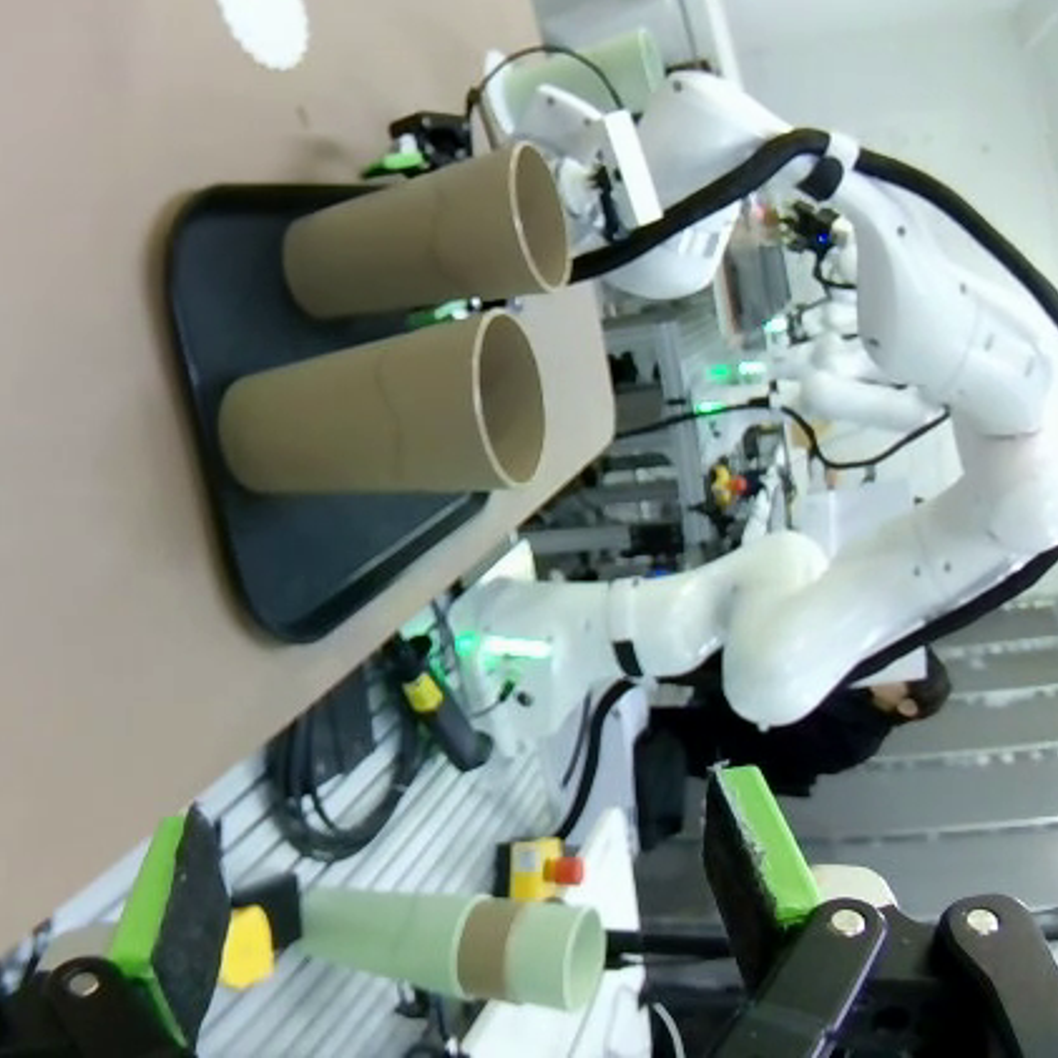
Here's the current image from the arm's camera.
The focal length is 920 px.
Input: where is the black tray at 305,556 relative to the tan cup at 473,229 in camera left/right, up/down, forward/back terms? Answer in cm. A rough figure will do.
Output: left: 10, down: 18 and forward: 6
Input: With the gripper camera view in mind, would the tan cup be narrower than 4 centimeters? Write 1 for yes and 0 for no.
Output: 0
